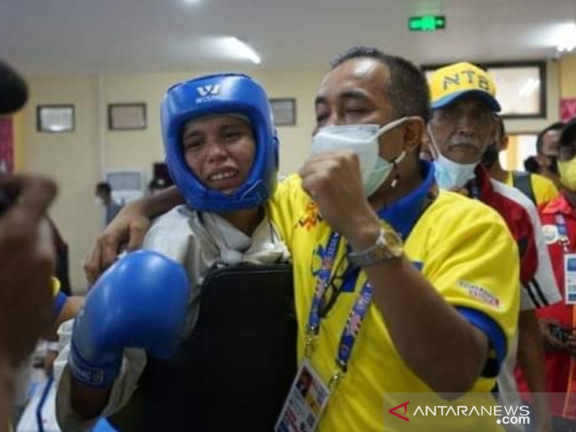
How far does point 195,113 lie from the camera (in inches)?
54.2

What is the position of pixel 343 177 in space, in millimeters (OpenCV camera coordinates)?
(84, -59, 1101)

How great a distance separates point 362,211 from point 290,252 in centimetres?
34

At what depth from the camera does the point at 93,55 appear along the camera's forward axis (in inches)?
334

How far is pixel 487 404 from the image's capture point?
1.26m

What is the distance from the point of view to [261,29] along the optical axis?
732 cm

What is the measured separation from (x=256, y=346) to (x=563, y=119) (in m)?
8.58

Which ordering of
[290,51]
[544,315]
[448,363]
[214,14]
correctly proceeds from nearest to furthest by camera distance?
[448,363]
[544,315]
[214,14]
[290,51]

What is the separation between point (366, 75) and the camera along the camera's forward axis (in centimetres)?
137

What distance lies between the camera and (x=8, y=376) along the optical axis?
1.98 feet

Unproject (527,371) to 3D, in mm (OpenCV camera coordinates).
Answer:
(704, 456, 2119)

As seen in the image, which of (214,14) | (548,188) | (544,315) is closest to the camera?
(544,315)

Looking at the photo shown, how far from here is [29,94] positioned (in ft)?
2.07

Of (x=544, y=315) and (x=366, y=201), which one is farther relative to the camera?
(x=544, y=315)

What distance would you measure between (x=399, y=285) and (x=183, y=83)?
0.61m

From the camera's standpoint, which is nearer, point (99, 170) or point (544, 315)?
point (544, 315)

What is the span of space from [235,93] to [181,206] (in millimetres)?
264

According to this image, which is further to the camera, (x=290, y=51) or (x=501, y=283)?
(x=290, y=51)

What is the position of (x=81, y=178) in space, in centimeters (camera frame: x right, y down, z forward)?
(-282, -51, 981)

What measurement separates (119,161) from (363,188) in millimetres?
9026

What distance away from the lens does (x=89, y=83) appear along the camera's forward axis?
32.3 ft

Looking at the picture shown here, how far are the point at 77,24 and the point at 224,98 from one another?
20.1ft

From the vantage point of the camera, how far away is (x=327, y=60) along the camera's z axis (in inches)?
363
